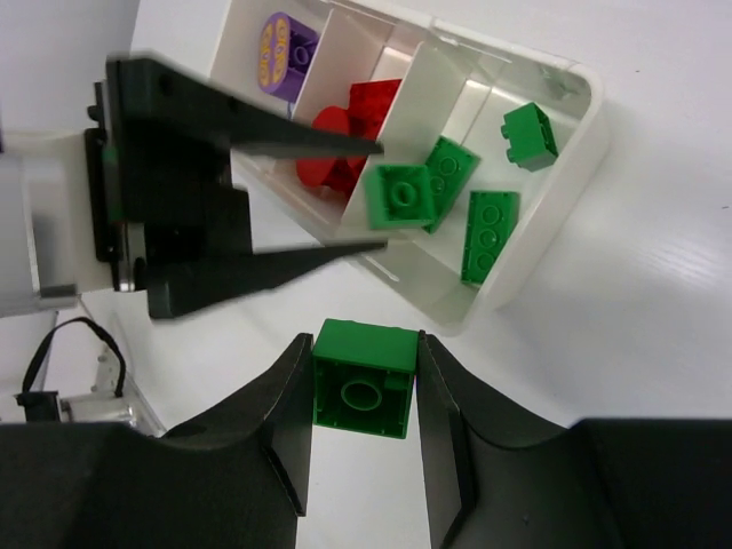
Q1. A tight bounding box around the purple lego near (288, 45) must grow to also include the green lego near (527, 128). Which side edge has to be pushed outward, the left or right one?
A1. right

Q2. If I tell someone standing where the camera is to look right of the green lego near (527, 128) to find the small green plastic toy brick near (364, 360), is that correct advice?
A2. no

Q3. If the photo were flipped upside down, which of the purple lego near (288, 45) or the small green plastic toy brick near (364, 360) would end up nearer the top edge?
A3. the small green plastic toy brick

